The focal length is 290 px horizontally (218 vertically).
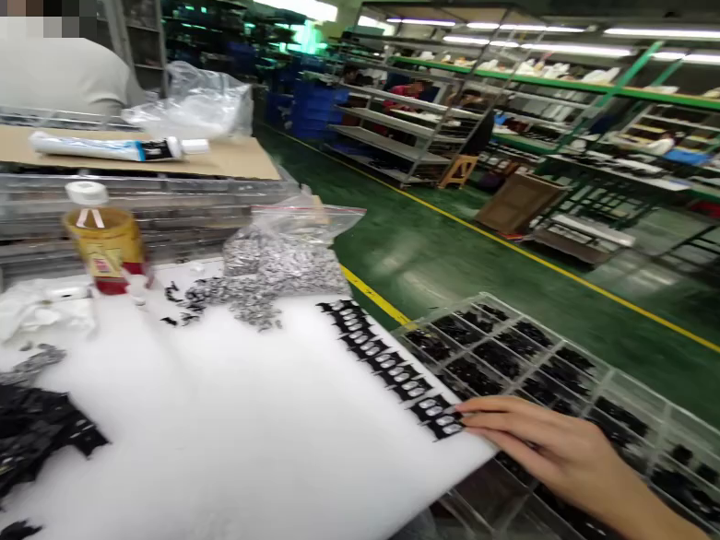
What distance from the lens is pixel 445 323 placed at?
752mm

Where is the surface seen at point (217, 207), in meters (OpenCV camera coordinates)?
(-0.207, -0.123, 0.402)

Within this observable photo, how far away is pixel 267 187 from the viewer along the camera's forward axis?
424 millimetres

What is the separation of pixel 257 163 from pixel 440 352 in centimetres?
59.2

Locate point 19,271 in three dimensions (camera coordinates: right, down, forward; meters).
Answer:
(-0.434, -0.001, 0.288)

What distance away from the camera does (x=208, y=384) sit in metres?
0.262

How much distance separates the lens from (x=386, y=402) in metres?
0.315

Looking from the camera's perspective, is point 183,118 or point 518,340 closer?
point 183,118

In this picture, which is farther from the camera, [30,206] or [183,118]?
[183,118]

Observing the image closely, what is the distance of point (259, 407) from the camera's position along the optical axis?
10.28 inches

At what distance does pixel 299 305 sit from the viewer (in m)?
0.399

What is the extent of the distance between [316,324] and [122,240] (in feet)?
0.867

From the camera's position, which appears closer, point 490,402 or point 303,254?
point 490,402

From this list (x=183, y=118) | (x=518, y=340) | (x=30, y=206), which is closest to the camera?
(x=30, y=206)

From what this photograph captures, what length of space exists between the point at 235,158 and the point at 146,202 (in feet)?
0.577

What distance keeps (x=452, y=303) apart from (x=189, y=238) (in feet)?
5.495

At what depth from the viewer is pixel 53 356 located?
0.221 m

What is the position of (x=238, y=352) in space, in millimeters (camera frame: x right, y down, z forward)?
(-137, 126, 305)

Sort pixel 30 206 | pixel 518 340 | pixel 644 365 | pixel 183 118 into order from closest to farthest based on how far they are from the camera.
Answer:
1. pixel 30 206
2. pixel 183 118
3. pixel 518 340
4. pixel 644 365

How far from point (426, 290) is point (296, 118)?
3.819m

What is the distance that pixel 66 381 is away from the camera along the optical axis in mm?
214

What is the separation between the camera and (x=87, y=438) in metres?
0.178

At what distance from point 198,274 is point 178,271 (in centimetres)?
3.2
